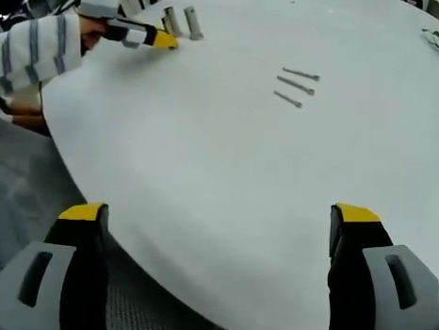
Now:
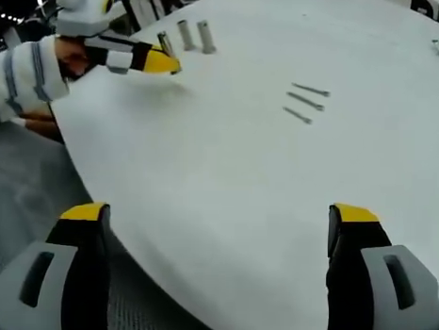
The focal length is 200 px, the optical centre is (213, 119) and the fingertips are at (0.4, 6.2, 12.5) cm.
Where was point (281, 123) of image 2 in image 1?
[272, 108]
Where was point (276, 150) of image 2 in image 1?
[268, 135]
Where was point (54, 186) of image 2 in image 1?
[42, 181]
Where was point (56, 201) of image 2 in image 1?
[45, 197]
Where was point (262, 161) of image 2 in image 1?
[254, 147]
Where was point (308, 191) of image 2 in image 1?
[302, 180]
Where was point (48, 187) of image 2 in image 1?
[37, 182]
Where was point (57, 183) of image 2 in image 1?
[46, 178]
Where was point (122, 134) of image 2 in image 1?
[111, 122]
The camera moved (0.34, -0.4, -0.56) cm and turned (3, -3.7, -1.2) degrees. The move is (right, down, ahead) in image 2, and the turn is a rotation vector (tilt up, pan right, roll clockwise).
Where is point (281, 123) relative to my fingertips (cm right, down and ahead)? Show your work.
Match in image 1: (272, 108)
Lens distortion: small
With the camera's turn undone = (272, 108) rotated by (-3, 3.7, 1.2) degrees = (286, 120)
Shift in x = 286 − 281 = 5 px, too small to triangulate
Estimated depth ≈ 22.0 cm
Right of the camera ≈ 7.8 cm
Down from the camera ≈ 0.5 cm
Offset = (right, down, depth) − fingertips = (7.8, 0.5, 22.0) − (0.4, 6.2, 12.5) = (7.4, -5.7, 9.5) cm
Would closing now pinch that exact spot? no
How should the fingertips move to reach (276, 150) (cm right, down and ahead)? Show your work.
Match in image 1: (268, 135)
Lens distortion: small
With the camera's turn undone = (268, 135) rotated by (-3, 3.7, 1.2) degrees = (282, 147)
Shift in x = 282 − 276 = 6 px, too small to triangulate
Estimated depth ≈ 19.8 cm
Right of the camera ≈ 6.5 cm
Down from the camera ≈ 3.2 cm
Offset = (right, down, depth) − fingertips = (6.5, 3.2, 19.8) − (0.4, 6.2, 12.5) = (6.1, -3.0, 7.3) cm
Would closing now pinch that exact spot? no
